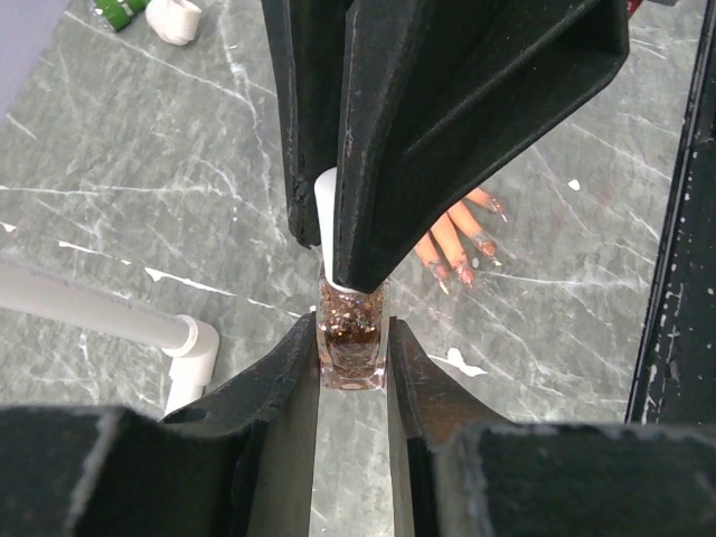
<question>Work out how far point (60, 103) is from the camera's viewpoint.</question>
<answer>0.564 metres</answer>
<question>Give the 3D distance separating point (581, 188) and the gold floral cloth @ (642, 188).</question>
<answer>Gold floral cloth not found</answer>
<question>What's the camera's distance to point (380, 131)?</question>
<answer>0.087 metres</answer>
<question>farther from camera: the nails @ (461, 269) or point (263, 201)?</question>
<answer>Point (263, 201)</answer>
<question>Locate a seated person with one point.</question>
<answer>Not in this picture</answer>
